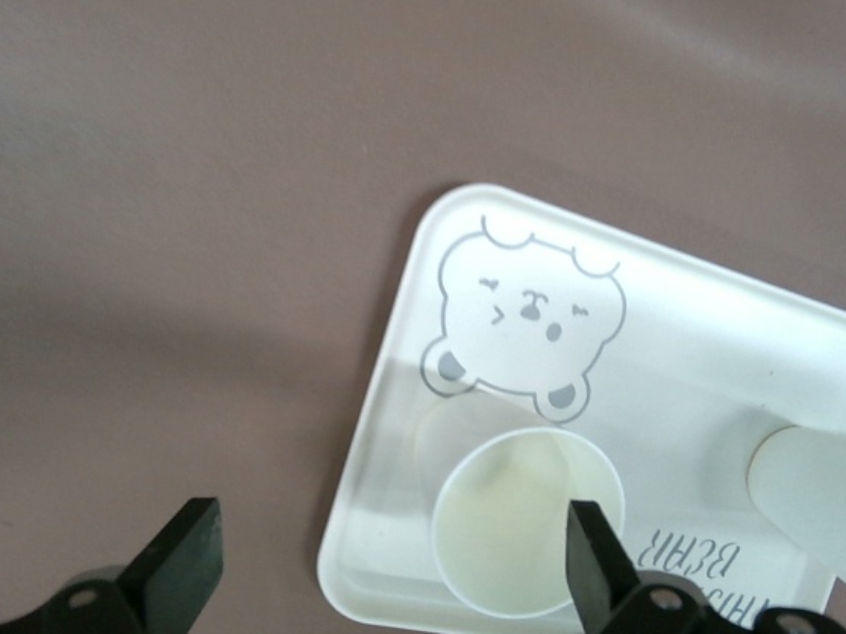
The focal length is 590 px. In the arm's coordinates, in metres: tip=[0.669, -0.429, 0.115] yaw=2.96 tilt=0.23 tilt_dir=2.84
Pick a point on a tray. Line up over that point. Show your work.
Tray: pixel (643, 348)
Spot straight below the gripper: (350, 411)
Offset right in the image ≈ 0.155 m
Offset up in the image ≈ 0.022 m
Image right, in the arm's axes = (cos(yaw), sin(yaw)) = (cos(2.96), sin(2.96)) = (-0.984, 0.181)
Image up, in the arm's axes = (-sin(yaw), cos(yaw)) = (-0.181, -0.984)
Move = offset right × image right + offset up × image up = 0.155 × (-0.984, 0.181) + 0.022 × (-0.181, -0.984) = (-0.157, 0.006) m
Goal = tip + move = (0.669, -0.429) + (-0.157, 0.006) = (0.512, -0.423) m
Distance to move = √((-0.157)² + 0.006²) = 0.157 m
Lined up to begin with (within 0.02 m)? 0.157 ≥ 0.02, so no
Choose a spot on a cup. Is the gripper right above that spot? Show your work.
Cup: pixel (836, 492)
Spot straight below the gripper: (350, 411)
Offset right in the image ≈ 0.223 m
Offset up in the image ≈ -0.041 m
Image right, in the arm's axes = (cos(yaw), sin(yaw)) = (cos(2.96), sin(2.96)) = (-0.984, 0.181)
Image up, in the arm's axes = (-sin(yaw), cos(yaw)) = (-0.181, -0.984)
Move = offset right × image right + offset up × image up = 0.223 × (-0.984, 0.181) + (-0.041) × (-0.181, -0.984) = (-0.212, 0.081) m
Goal = tip + move = (0.669, -0.429) + (-0.212, 0.081) = (0.457, -0.348) m
Distance to move = √((-0.212)² + 0.081²) = 0.227 m
Lined up (within 0.02 m)? 0.227 ≥ 0.02, so no
